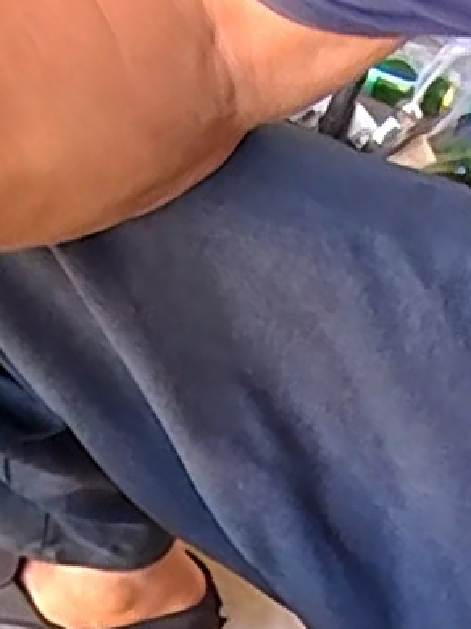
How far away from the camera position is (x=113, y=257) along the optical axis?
33.2 centimetres

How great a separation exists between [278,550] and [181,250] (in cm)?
12.0

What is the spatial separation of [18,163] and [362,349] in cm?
15.1

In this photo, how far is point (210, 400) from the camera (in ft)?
1.140

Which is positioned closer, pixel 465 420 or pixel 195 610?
pixel 465 420

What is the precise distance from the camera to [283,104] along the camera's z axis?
32.7 centimetres

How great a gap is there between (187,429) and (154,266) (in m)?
0.060

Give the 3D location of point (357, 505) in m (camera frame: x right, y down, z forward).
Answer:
(0.046, 0.072, 0.381)

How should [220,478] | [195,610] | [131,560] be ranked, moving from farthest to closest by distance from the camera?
[195,610] > [131,560] > [220,478]

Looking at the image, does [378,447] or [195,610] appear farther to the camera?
[195,610]

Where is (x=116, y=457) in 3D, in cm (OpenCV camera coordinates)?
(-4.8, 5.6, 38.1)

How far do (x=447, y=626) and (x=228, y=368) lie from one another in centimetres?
12.9

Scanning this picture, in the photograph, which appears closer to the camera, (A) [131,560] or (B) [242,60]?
(B) [242,60]

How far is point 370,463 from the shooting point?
0.374m

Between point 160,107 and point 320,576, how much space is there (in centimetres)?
18.9

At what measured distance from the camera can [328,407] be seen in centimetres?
36.5

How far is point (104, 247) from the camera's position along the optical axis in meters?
0.330

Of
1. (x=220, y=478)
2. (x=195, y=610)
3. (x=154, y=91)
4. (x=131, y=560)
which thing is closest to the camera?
(x=154, y=91)

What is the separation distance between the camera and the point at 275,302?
0.350 m

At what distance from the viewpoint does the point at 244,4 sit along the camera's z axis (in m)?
0.294

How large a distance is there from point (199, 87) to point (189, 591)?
1.426 ft

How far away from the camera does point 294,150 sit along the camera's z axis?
0.355 metres

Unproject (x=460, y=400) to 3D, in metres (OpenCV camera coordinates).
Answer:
(0.081, 0.030, 0.362)
